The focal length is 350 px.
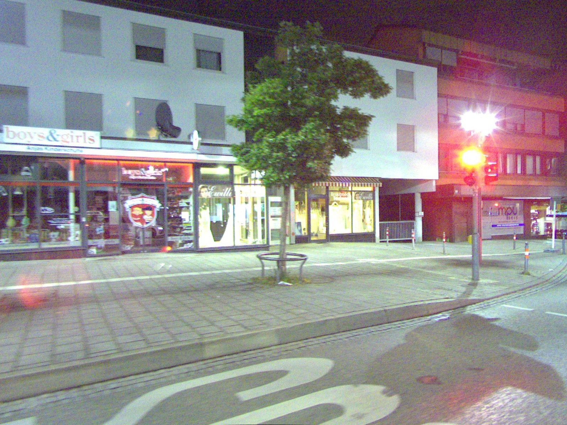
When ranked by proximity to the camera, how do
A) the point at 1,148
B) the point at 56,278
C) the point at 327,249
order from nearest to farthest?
the point at 56,278
the point at 1,148
the point at 327,249

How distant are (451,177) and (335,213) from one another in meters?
8.96

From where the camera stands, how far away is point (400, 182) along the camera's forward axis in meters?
23.3

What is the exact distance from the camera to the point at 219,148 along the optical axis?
38.7ft

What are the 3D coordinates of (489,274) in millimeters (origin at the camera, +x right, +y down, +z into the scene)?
(5505, 1596, 9576)

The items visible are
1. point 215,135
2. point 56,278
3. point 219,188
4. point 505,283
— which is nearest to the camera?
point 56,278

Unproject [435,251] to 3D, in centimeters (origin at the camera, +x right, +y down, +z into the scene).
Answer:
(635, 158, 1482)

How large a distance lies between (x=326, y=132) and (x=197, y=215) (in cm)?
909

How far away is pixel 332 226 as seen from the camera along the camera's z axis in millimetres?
19395

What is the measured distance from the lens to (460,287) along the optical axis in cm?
785

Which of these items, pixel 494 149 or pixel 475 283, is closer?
pixel 475 283

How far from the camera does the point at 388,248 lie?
49.7 feet

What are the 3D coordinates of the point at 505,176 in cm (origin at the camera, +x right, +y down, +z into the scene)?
(1554, -242, 2510)

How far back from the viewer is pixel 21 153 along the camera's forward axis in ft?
31.9

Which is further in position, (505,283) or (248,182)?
(248,182)

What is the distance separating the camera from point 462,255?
13746 mm

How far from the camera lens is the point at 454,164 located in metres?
23.8

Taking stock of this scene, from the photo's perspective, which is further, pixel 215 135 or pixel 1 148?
pixel 215 135

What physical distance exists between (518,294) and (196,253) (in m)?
8.60

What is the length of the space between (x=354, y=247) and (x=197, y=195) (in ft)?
22.9

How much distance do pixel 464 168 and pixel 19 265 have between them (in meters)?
11.5

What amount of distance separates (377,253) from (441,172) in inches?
479

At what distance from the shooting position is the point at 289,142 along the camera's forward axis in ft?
22.1
